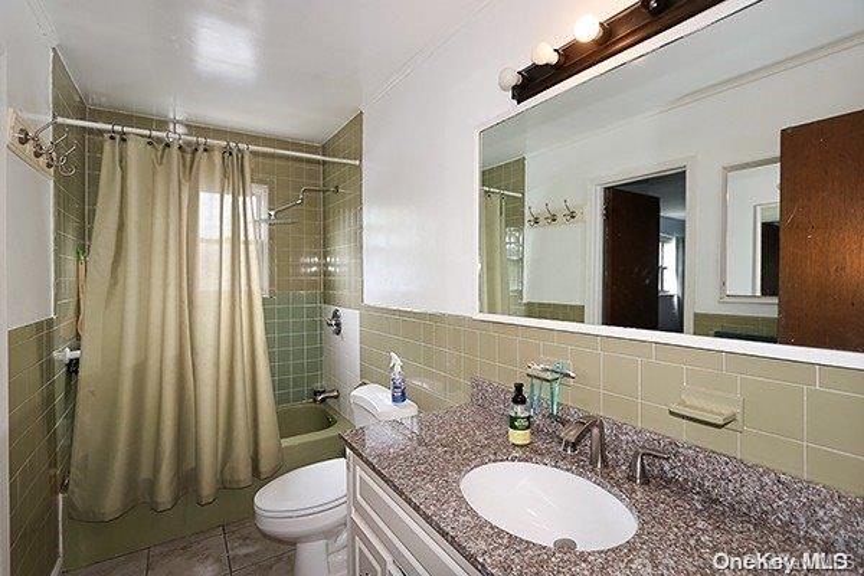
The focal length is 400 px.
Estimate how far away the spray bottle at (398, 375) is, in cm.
175.7
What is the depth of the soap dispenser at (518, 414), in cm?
116.5
